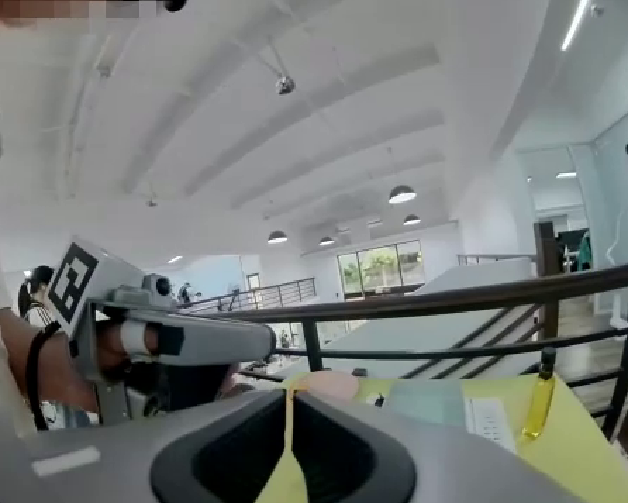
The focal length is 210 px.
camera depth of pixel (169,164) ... 3.59 m
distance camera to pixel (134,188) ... 3.40 m
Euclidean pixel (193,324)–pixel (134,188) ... 4.95 m
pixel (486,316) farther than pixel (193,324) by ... 1.57 m
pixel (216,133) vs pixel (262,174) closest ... pixel (216,133)
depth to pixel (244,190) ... 5.35 m
